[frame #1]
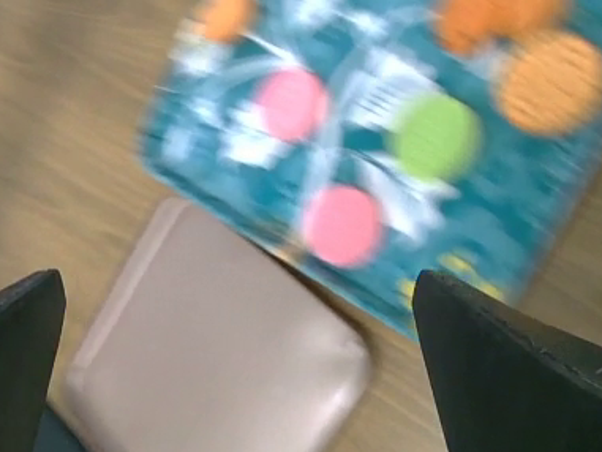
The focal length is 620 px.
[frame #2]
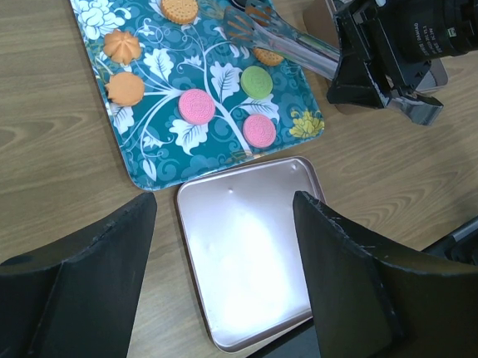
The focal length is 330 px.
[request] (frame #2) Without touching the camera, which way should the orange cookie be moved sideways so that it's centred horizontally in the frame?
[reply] Right.
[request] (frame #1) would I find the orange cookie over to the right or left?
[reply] Right.
